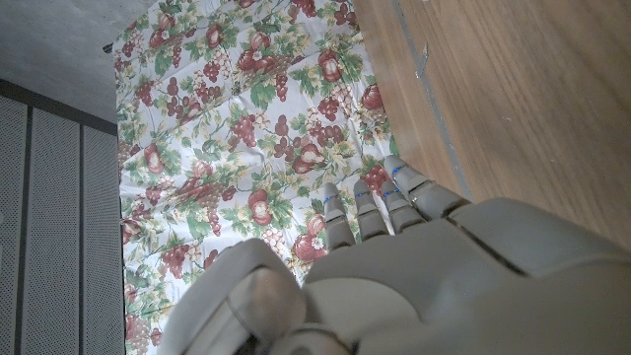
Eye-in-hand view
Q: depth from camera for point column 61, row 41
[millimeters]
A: 886 millimeters
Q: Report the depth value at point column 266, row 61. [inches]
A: 27.0 inches
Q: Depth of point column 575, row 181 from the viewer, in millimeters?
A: 123 millimeters
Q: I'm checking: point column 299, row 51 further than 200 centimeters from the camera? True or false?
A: false
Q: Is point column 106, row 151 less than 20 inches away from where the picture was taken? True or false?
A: false
